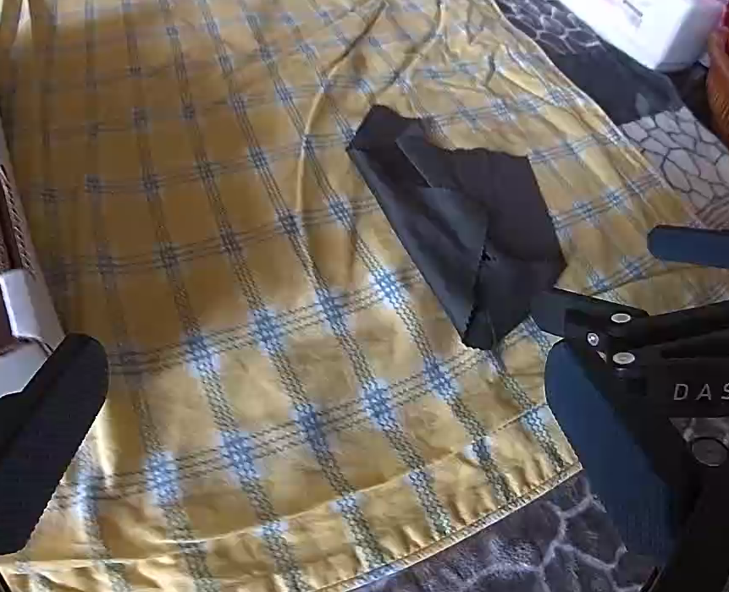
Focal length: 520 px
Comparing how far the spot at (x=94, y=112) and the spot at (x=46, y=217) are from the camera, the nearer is the spot at (x=46, y=217).
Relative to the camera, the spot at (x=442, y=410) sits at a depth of 210 mm.
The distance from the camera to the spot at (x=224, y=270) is 225 mm.
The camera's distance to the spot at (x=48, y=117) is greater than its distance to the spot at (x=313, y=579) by 77 mm.
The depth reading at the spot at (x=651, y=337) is 154 mm.
